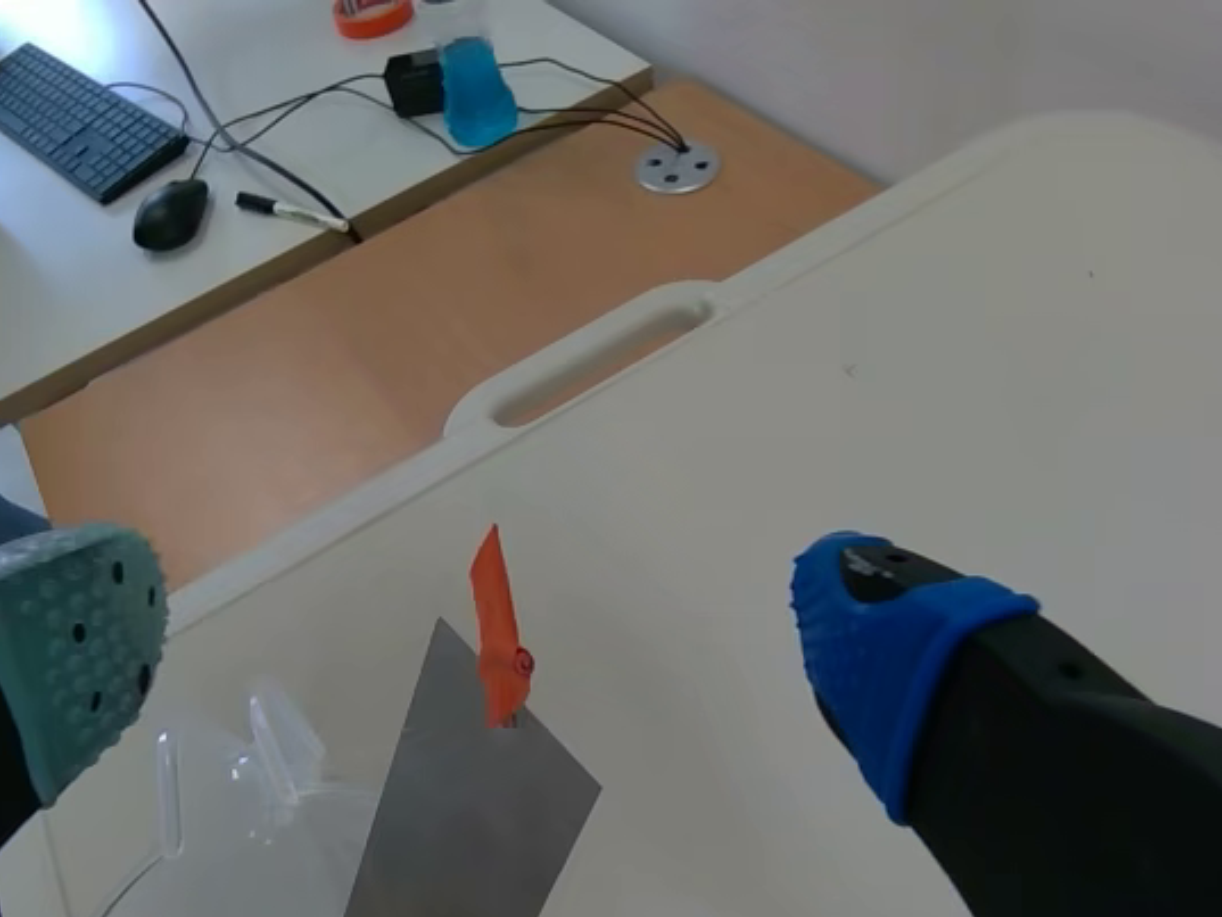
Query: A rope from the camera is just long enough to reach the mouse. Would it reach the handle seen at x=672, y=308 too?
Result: yes
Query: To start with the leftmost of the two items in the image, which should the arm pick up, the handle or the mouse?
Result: the mouse
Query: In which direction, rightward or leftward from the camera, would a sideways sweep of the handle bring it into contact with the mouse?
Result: leftward
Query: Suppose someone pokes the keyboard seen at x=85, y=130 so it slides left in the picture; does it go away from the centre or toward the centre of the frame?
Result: away from the centre
